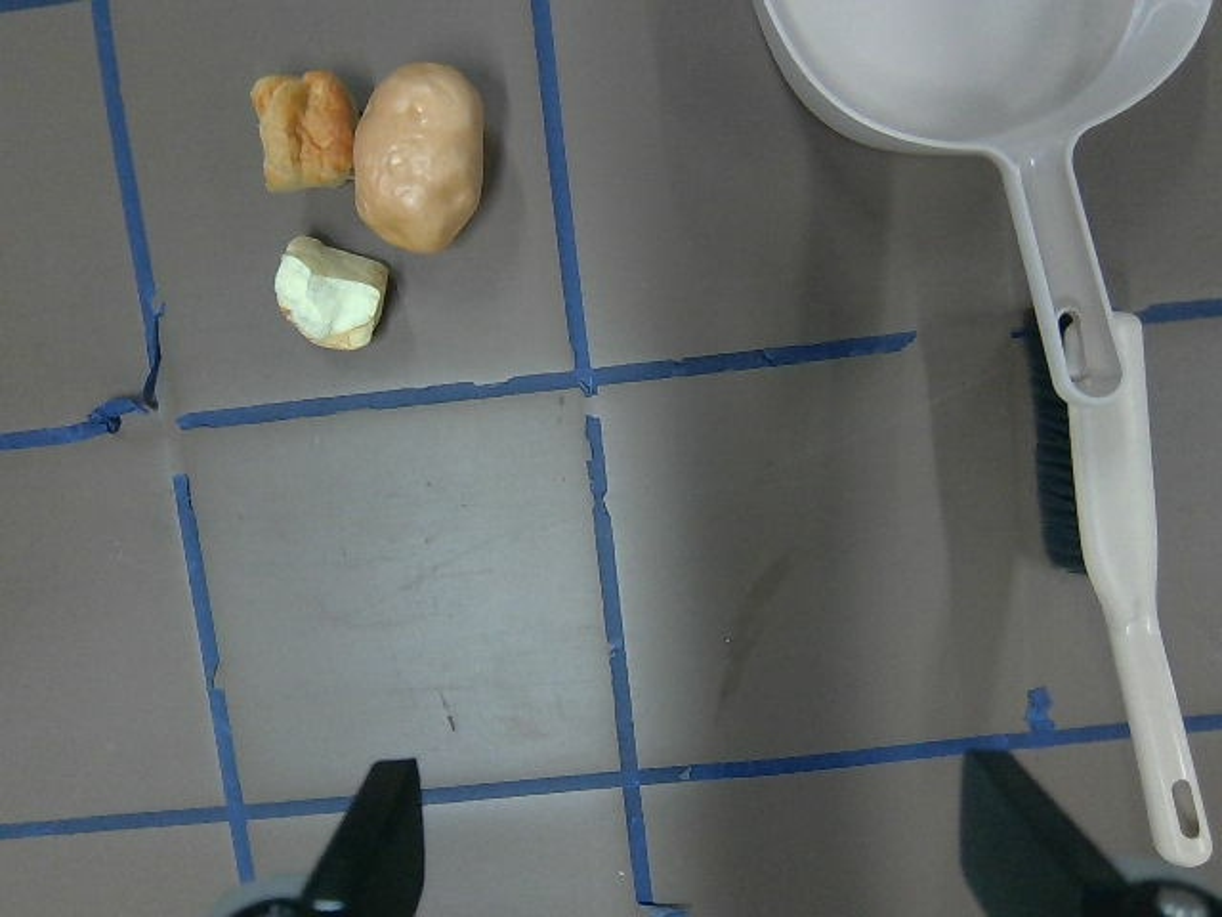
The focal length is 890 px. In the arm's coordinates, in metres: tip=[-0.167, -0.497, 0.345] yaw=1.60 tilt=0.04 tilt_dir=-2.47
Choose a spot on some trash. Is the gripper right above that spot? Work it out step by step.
Trash: pixel (417, 157)
Where the gripper would land: (656, 511)
Gap right in the picture ≈ -0.115 m
Gap up in the picture ≈ 0.184 m
Picture right, in the arm's axes = (cos(yaw), sin(yaw)) = (cos(1.60), sin(1.60)) = (-0.029, 1.000)
Picture up, in the arm's axes = (-sin(yaw), cos(yaw)) = (-1.000, -0.029)
Move = gap right · picture right + gap up · picture up = -0.115 · (-0.029, 1.000) + 0.184 · (-1.000, -0.029) = (-0.181, -0.120) m
New position = tip + move = (-0.167, -0.497) + (-0.181, -0.120) = (-0.348, -0.617) m
Length of the move = √((-0.181)² + (-0.120)²) = 0.217 m
Lined up (within 0.02 m)? 0.217 ≥ 0.02, so no
